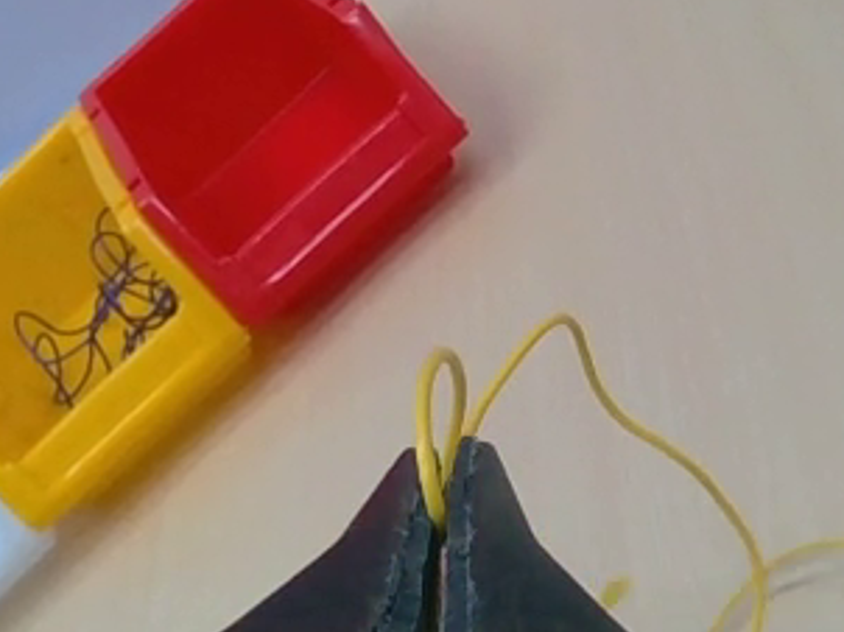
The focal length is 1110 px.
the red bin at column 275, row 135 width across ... 121mm
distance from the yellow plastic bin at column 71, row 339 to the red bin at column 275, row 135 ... 148mm
